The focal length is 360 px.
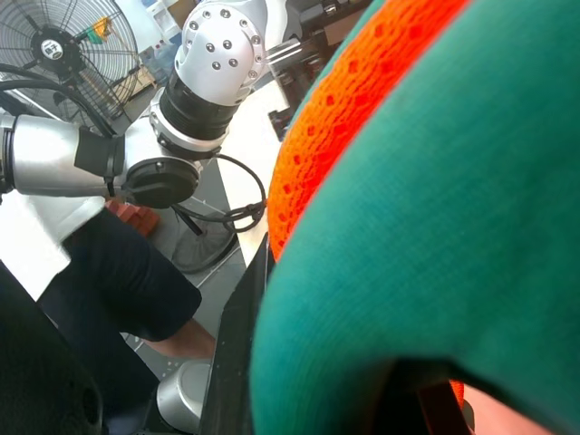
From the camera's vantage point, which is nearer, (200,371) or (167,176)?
(167,176)

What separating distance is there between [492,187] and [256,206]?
40.2cm

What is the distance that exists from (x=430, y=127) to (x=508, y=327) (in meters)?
0.033

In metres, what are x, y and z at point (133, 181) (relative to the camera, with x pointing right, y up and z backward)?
(-0.129, 0.030, -0.302)

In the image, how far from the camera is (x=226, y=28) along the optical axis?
0.223 m

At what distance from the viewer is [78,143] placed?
29.2cm

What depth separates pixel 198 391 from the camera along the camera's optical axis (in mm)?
396

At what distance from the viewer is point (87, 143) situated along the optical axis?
29.6cm

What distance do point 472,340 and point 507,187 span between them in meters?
0.024

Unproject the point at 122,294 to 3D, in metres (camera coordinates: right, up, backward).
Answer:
(-0.323, -0.153, -0.708)

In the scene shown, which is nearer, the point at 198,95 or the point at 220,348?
the point at 220,348

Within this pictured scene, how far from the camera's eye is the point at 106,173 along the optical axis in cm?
30.2

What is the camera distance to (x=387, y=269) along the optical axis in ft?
0.176

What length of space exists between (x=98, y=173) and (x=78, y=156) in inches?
0.78

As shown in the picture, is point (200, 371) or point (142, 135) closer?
point (142, 135)

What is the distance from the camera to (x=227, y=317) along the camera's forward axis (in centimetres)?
7.0

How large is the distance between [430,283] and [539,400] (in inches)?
1.08

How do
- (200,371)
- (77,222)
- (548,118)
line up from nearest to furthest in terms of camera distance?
(548,118) < (200,371) < (77,222)

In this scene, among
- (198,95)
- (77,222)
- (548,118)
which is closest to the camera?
(548,118)

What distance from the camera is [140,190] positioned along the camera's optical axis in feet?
1.005

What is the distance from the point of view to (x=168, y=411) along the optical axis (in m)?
0.377

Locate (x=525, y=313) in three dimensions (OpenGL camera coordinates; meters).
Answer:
(0.036, -0.015, -0.054)
